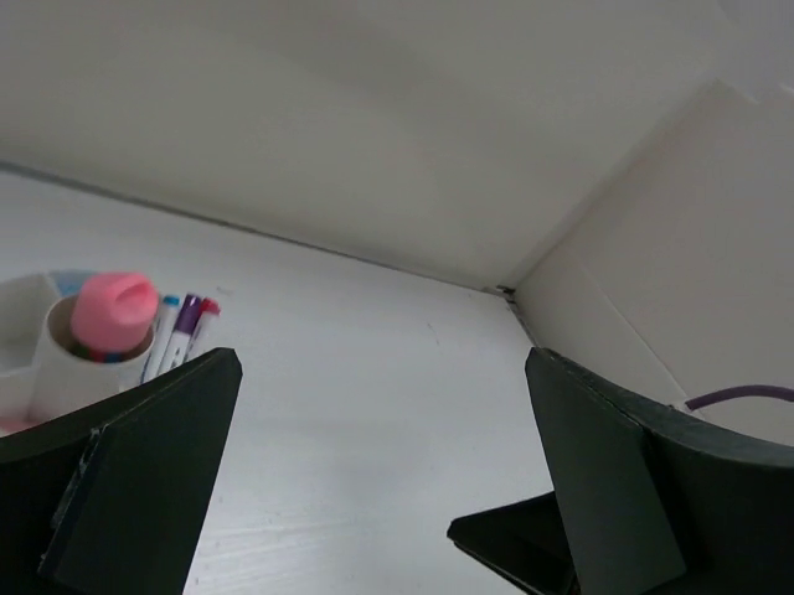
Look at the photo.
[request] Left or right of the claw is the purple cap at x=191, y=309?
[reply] Left, as far as I can tell.
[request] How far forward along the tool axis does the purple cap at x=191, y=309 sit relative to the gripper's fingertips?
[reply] 5.7 inches.
